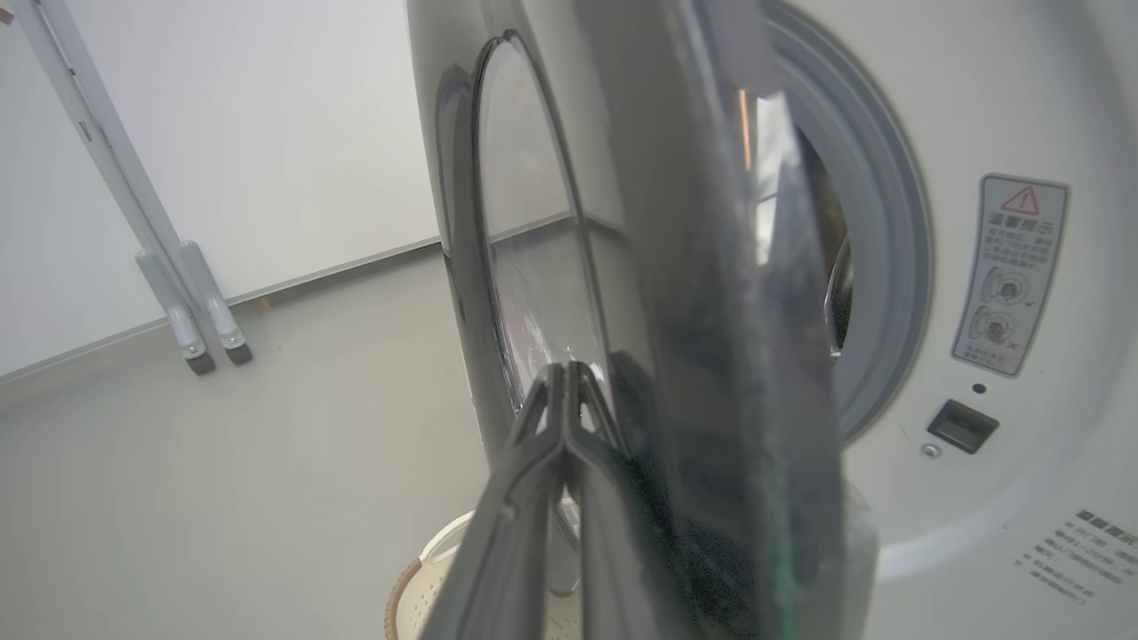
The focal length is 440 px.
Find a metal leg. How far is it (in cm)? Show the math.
Position in the image: (211, 303)
Edge pixels: (182, 242), (242, 363)
Span in the image = √((242 − 182)² + (363 − 242)²) = 135 px
True span ≈ 28.8 cm
Depth = focal length × true span ÷ span in the image = 440 × 28.8 ÷ 135 = 93.9 cm
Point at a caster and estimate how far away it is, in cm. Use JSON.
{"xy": [199, 363], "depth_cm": 94.5}
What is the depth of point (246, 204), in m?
0.973
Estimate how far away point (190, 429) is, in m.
0.800
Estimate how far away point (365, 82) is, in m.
1.014
